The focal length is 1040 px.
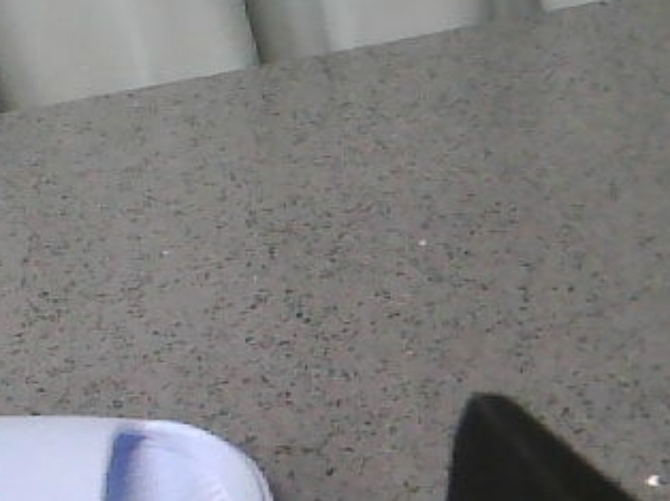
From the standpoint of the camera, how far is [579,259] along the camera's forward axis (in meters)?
0.433

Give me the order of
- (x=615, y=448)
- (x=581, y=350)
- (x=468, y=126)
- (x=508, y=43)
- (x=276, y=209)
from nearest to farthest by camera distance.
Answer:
(x=615, y=448), (x=581, y=350), (x=276, y=209), (x=468, y=126), (x=508, y=43)

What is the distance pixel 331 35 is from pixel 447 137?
0.444 feet

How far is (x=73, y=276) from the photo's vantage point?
0.472 metres

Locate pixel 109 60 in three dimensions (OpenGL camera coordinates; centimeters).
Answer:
(-13.7, 11.6, -62.4)

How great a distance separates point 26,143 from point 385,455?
12.69 inches

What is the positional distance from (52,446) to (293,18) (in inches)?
14.31

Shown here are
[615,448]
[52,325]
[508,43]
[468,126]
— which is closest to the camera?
[615,448]

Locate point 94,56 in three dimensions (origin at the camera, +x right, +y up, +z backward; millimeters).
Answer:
(-147, 119, -626)

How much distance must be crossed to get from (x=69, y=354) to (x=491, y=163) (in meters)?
0.213

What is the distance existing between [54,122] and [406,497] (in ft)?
1.149

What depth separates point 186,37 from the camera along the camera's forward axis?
0.603 meters

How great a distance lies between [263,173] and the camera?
20.42 inches

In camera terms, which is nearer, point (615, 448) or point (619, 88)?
point (615, 448)

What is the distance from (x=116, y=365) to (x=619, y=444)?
0.191 m

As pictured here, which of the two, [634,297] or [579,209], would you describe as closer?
[634,297]

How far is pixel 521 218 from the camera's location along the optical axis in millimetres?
459

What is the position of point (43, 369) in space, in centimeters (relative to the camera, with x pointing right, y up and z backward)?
(-11.9, -4.9, -42.2)

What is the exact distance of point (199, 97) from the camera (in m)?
0.598

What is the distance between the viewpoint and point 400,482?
0.352m

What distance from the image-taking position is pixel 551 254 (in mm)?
437

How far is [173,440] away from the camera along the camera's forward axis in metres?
0.347

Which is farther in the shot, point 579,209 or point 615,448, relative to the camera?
point 579,209
